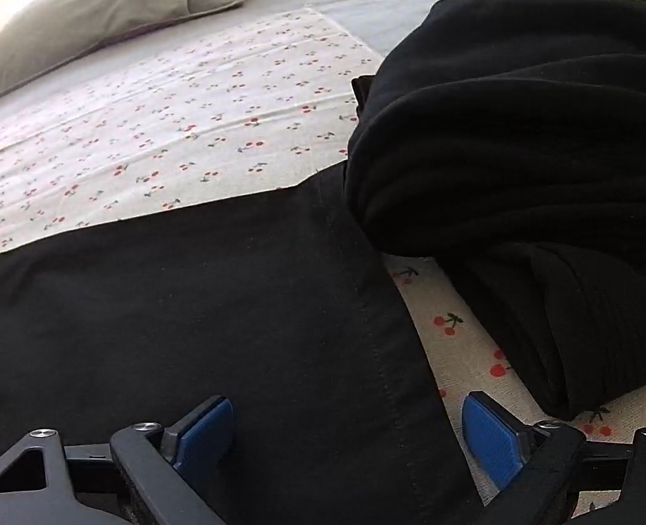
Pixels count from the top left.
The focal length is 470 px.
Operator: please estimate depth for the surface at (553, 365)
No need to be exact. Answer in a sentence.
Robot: The z-distance from the camera to the surface at (553, 365) is 127 mm.
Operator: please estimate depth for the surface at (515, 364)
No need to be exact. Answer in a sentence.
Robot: The z-distance from the camera to the surface at (515, 364) is 148 mm.
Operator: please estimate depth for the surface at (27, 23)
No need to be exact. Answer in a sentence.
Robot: The z-distance from the camera to the surface at (27, 23) is 790 mm.
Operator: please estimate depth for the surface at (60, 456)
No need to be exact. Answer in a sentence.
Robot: The z-distance from the camera to the surface at (60, 456) is 73 mm.
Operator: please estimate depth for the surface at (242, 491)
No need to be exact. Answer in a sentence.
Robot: The z-distance from the camera to the surface at (242, 491) is 132 mm.
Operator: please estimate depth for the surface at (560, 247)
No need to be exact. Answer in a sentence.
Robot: The z-distance from the camera to the surface at (560, 247) is 141 mm.
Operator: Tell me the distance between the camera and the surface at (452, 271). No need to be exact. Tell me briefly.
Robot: The surface at (452, 271) sits 187 mm from the camera.
